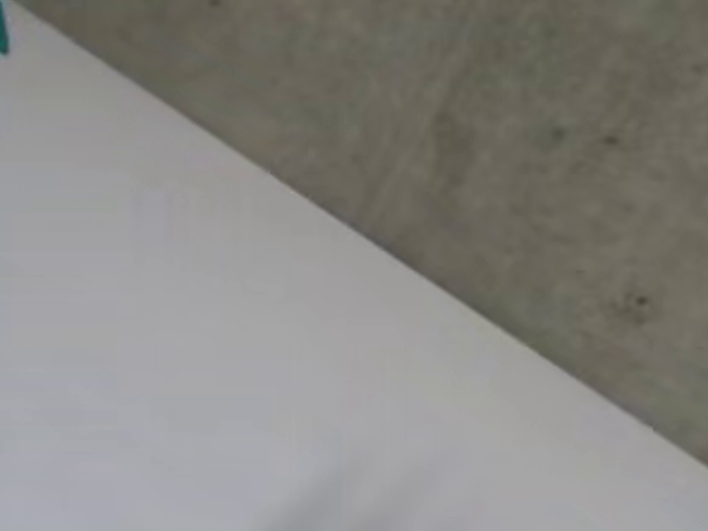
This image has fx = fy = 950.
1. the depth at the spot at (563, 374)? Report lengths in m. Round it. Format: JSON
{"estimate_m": 0.70}
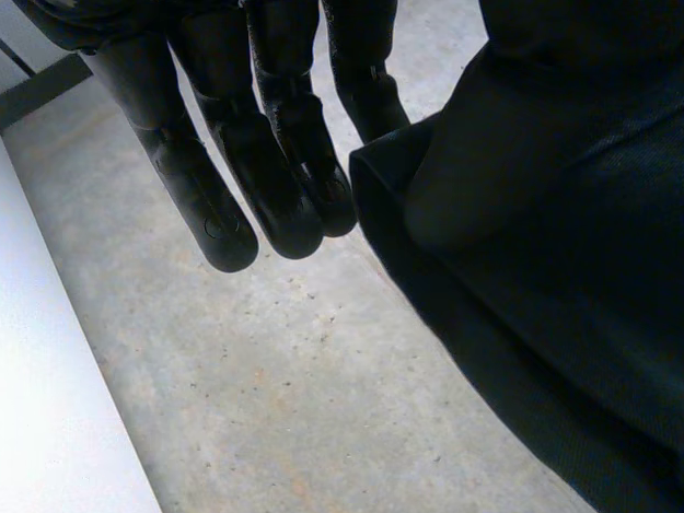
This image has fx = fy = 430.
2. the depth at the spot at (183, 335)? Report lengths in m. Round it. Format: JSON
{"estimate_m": 0.85}
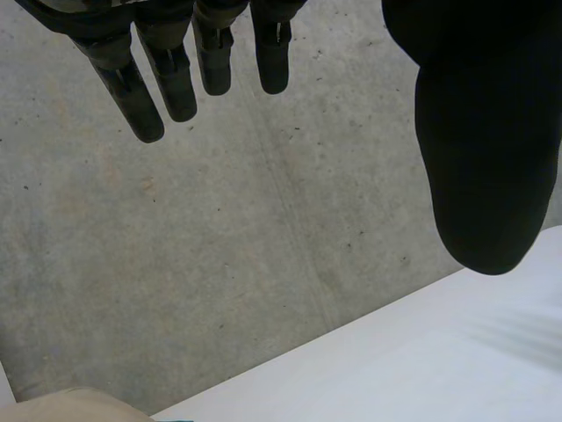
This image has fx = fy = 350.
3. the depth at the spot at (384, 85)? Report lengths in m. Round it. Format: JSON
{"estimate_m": 0.79}
